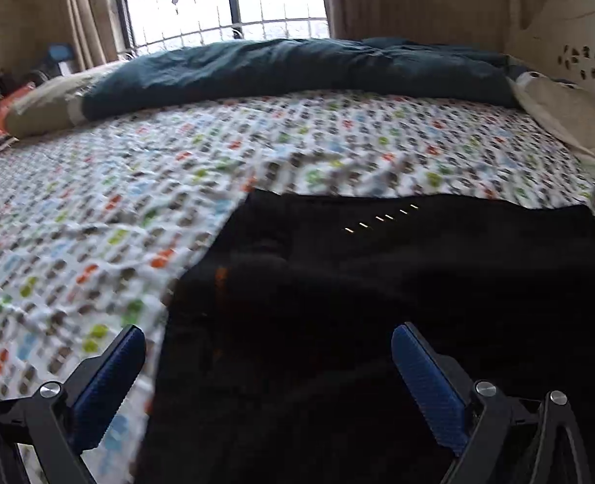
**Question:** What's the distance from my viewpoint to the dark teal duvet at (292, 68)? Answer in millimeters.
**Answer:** about 601 mm

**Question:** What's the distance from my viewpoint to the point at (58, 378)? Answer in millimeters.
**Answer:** about 159 mm

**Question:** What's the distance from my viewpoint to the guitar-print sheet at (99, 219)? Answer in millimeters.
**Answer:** about 306 mm

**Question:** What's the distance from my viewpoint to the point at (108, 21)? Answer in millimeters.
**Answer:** about 1245 mm

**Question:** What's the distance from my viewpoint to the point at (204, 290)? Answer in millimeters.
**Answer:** about 200 mm

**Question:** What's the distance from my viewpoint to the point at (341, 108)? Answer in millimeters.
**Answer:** about 539 mm

